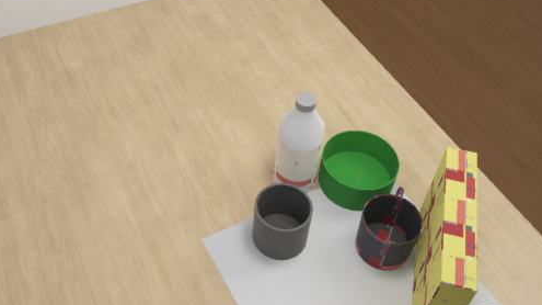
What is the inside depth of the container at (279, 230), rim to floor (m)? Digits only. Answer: 0.076
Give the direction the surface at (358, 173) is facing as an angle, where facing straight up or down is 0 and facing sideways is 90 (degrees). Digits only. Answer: 0
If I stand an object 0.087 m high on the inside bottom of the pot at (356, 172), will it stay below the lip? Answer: no
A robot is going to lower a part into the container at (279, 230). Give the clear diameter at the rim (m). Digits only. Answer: 0.078
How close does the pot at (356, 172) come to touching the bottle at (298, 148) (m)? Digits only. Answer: 0.006
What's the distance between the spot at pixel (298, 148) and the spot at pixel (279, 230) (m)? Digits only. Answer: 0.129
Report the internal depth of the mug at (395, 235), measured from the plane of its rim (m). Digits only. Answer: 0.073
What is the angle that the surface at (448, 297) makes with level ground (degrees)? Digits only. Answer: 90
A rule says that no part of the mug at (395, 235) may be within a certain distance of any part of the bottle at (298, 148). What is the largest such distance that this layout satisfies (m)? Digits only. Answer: 0.102
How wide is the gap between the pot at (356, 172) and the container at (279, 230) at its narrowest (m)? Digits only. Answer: 0.067
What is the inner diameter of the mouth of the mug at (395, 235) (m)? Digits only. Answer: 0.083
